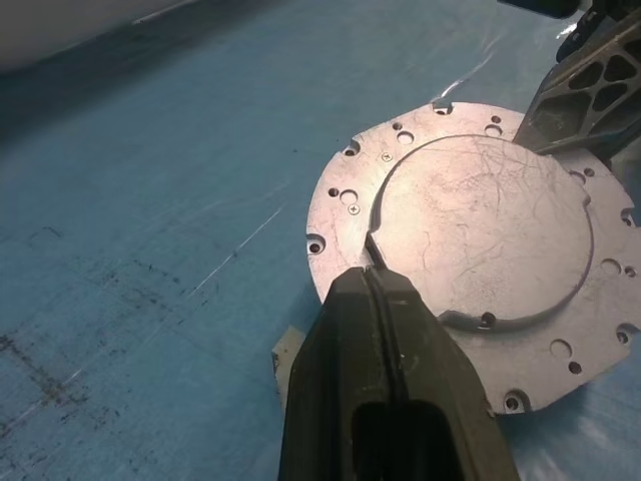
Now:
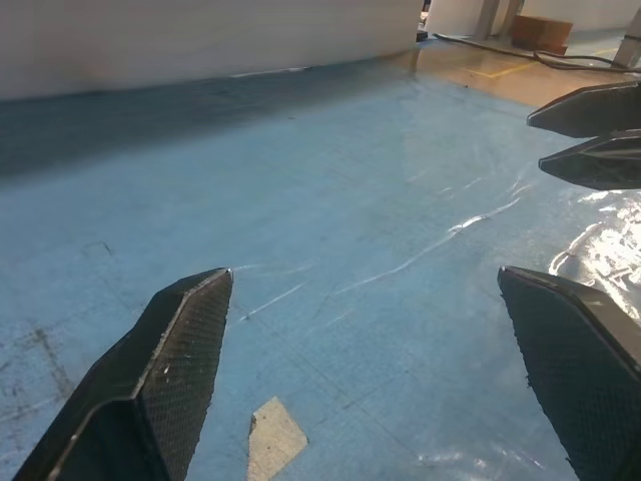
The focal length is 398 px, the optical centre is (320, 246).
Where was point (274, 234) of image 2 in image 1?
[239, 161]
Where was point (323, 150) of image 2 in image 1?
[266, 64]
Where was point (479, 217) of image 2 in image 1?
[456, 83]
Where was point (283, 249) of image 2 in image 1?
[253, 172]
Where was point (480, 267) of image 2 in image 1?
hidden
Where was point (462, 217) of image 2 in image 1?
[439, 88]
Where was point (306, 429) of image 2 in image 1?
hidden
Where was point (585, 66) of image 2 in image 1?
out of view
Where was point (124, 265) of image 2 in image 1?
[80, 241]
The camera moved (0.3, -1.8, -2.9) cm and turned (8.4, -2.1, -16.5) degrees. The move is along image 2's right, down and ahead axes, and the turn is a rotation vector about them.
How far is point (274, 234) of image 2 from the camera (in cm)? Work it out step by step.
Same point in image 1: (239, 161)
Lens distortion: small
With the camera's turn undone = (239, 161) rotated by (-8.4, 2.1, 16.5) degrees = (274, 203)
Disparity in y = 203 - 234 = -31 px
Pixels from centre = 203 - 246 = -43 px
Depth = (focal length * move down - pixels from centre * move ahead) / disparity = (398 * (-1.8) - (-43) * (-2.9)) / (-31) = (-716.4 - 124.7) / (-31) = -841.1 / (-31) = 27.1 cm
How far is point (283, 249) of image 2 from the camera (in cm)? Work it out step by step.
Same point in image 1: (253, 172)
Lens distortion: small
With the camera's turn undone = (253, 172) rotated by (-8.4, 2.1, 16.5) degrees = (284, 217)
Disparity in y = 217 - 249 = -32 px
Pixels from centre = 217 - 246 = -29 px
Depth = (focal length * move down - pixels from centre * move ahead) / disparity = (398 * (-1.8) - (-29) * (-2.9)) / (-32) = (-716.4 - 84.1) / (-32) = -800.5 / (-32) = 25.0 cm
